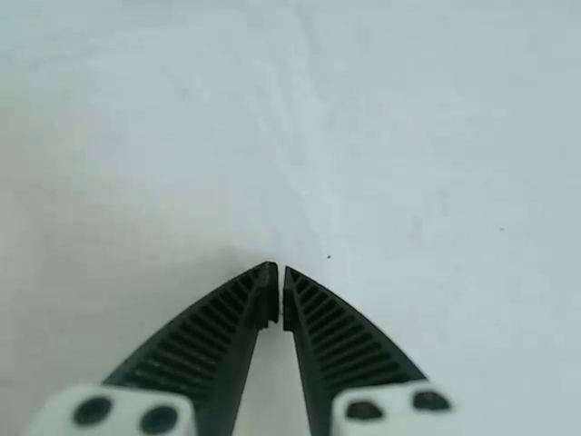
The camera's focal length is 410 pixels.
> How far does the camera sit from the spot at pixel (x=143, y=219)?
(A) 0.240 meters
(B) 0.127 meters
B
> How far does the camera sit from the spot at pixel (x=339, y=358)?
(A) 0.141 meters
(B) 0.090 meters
B
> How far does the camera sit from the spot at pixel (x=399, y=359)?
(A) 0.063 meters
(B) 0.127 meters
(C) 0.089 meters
C
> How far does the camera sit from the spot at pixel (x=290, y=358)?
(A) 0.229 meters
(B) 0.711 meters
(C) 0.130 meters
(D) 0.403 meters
C
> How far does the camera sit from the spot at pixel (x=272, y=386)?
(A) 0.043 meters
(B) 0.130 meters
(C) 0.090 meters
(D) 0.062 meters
B
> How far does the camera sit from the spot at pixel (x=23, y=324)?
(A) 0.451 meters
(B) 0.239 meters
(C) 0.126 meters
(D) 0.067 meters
C
